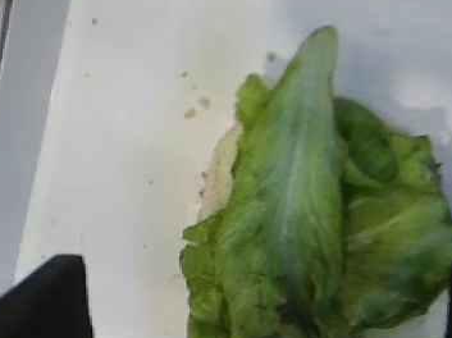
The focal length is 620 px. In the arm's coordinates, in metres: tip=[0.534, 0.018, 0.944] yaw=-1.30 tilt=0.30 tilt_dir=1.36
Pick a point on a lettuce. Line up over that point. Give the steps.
Lettuce: pixel (318, 229)
Going straight down, the gripper lands at: (336, 176)
Gap right in the picture ~ -0.005 m
Gap up in the picture ~ -0.016 m
Picture right, in the arm's axes = (cos(yaw), sin(yaw)) = (cos(-1.30), sin(-1.30)) = (0.267, -0.964)
Picture up, in the arm's axes = (-sin(yaw), cos(yaw)) = (0.964, 0.267)
Move = gap right * picture right + gap up * picture up = -0.005 * (0.267, -0.964) + (-0.016) * (0.964, 0.267) = (-0.017, 0.001) m
Target = tip + move = (0.534, 0.018) + (-0.017, 0.001) = (0.517, 0.019) m
Length of the move = sqrt((-0.017)**2 + 0.001**2) = 0.017 m
Lined up already (within 0.02 m)? 0.017 < 0.02, so yes
